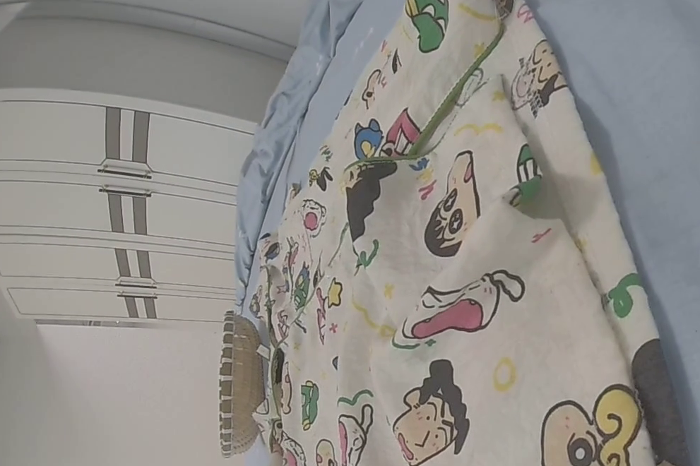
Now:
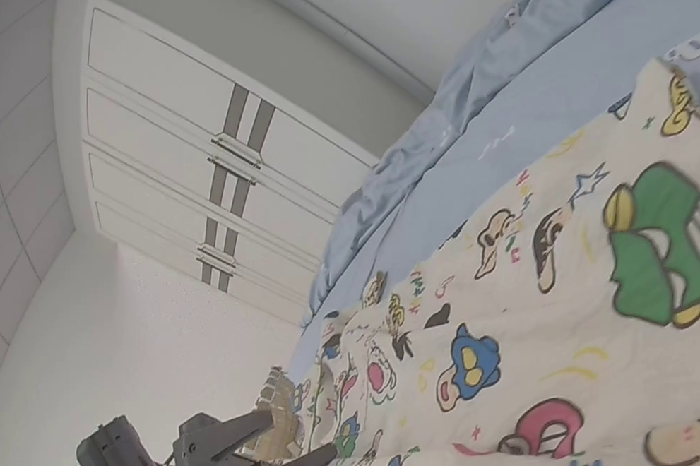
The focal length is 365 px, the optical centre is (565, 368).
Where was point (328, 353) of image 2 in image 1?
[270, 257]
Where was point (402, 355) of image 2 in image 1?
[328, 185]
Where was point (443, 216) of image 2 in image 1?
[334, 112]
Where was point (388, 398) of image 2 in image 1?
[325, 223]
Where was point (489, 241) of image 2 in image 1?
[370, 93]
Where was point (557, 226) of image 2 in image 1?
[404, 48]
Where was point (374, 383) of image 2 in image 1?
[313, 226]
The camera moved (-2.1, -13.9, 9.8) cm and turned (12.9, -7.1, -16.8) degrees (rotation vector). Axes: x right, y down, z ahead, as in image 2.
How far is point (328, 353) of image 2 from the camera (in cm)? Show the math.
In image 1: (270, 257)
Lens distortion: too large to triangulate
Depth by eye ≈ 39.9 cm
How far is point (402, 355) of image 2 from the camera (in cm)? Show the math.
In image 1: (328, 185)
Lens distortion: too large to triangulate
Depth by eye ≈ 23.5 cm
